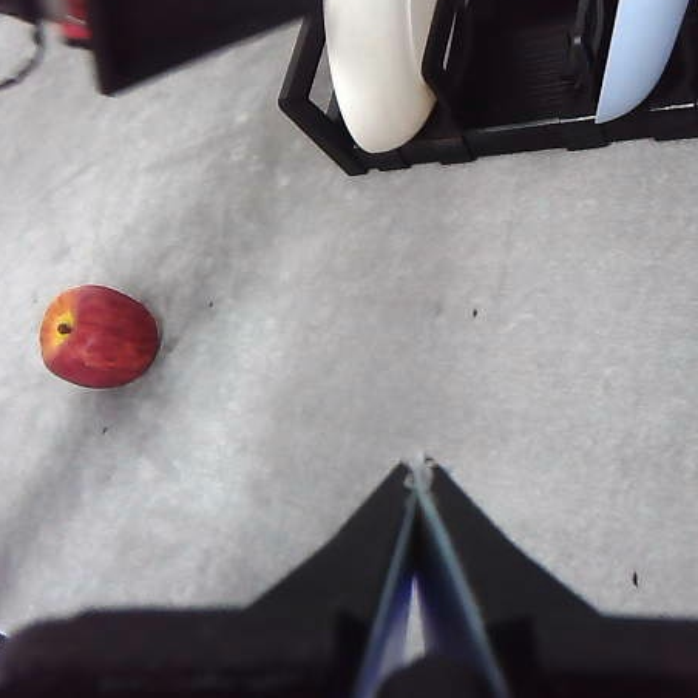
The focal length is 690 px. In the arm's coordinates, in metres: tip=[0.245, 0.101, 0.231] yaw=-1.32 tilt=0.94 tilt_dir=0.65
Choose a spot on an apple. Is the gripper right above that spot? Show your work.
Apple: pixel (99, 337)
Spot straight below the gripper: (650, 607)
Offset right in the image ≈ -0.328 m
Offset up in the image ≈ 0.177 m
Image right, in the arm's axes = (cos(yaw), sin(yaw)) = (cos(-1.32), sin(-1.32)) = (0.248, -0.969)
Image up, in the arm's axes = (-sin(yaw), cos(yaw)) = (0.969, 0.248)
Move = offset right · image right + offset up · image up = -0.328 · (0.248, -0.969) + 0.177 · (0.969, 0.248) = (0.090, 0.362) m
Goal = tip + move = (0.245, 0.101) + (0.090, 0.362) = (0.335, 0.463) m
Length of the move = √(0.090² + 0.362²) = 0.373 m
Lined up (within 0.02 m)? 0.373 ≥ 0.02, so no
